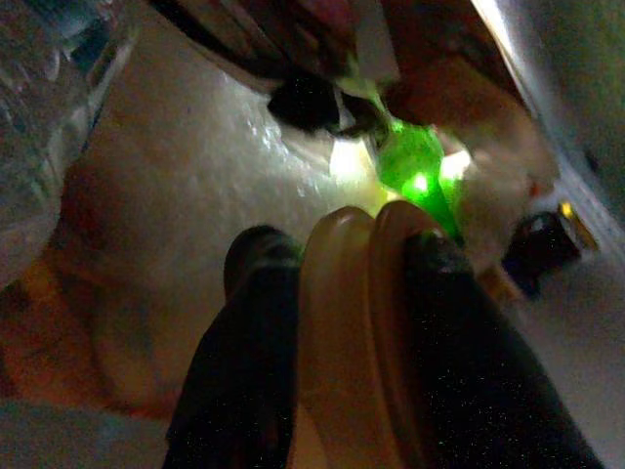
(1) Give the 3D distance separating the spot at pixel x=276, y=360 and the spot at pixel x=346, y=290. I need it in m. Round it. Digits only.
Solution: 0.02
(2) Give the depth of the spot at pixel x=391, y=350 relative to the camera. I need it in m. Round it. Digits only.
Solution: 0.07
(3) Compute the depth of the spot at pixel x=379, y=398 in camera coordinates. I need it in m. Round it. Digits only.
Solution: 0.06
